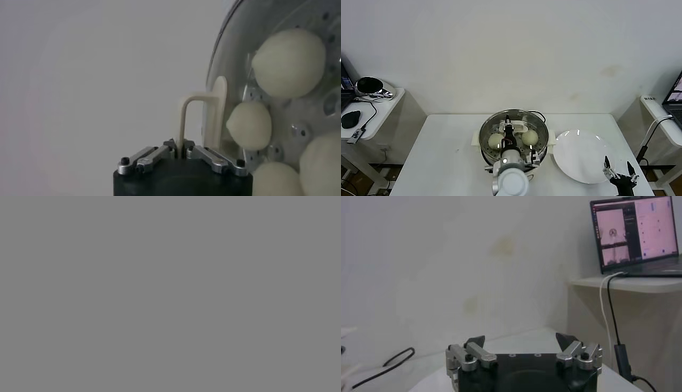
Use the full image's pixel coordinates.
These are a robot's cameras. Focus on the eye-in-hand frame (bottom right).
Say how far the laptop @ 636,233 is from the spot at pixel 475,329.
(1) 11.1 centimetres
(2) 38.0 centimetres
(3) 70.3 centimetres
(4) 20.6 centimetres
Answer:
3
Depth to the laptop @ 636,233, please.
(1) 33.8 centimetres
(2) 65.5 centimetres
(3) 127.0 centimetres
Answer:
2
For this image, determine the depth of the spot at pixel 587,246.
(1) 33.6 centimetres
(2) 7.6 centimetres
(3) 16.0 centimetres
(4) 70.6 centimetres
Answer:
4
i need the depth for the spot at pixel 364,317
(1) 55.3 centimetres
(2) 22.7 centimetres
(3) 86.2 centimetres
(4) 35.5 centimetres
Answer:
1
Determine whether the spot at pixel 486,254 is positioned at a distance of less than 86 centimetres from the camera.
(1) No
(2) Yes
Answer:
2
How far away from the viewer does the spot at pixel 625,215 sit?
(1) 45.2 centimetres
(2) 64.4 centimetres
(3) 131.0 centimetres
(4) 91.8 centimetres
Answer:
2
